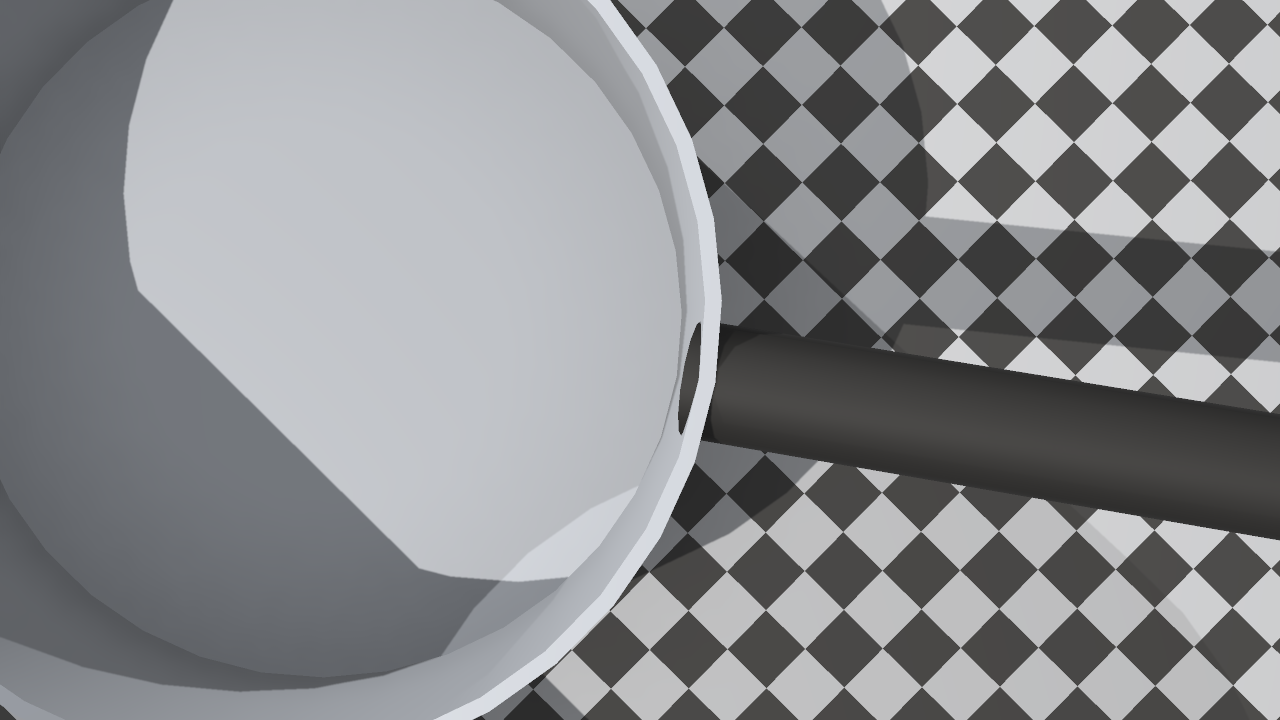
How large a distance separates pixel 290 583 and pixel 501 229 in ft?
0.298

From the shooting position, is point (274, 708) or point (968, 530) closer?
point (274, 708)

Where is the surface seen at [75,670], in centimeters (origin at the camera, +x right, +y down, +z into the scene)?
(-11.0, 6.1, 44.2)

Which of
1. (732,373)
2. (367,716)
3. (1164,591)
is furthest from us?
(1164,591)

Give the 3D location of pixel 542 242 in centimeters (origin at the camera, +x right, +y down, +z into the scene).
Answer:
(-2.1, -2.6, 49.8)

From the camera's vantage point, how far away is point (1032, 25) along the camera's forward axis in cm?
50.2

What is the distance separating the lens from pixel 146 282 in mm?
498

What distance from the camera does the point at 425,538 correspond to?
0.498 meters

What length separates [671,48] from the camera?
1.648ft

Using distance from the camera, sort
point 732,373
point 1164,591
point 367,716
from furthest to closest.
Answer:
point 1164,591 > point 367,716 > point 732,373

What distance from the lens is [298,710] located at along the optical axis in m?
0.457

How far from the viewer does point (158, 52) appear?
0.498 meters

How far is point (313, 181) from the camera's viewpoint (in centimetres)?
49.8

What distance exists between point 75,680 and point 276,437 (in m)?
0.082

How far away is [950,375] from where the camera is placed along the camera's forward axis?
0.403 metres

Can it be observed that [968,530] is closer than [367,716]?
No

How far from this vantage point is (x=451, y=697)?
0.425 meters

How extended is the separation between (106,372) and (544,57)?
0.119m

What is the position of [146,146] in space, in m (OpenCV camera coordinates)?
(-0.109, -0.047, 0.498)

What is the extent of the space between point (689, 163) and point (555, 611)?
0.102 metres

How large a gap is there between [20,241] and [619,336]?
0.438 ft

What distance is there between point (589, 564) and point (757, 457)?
0.158 ft
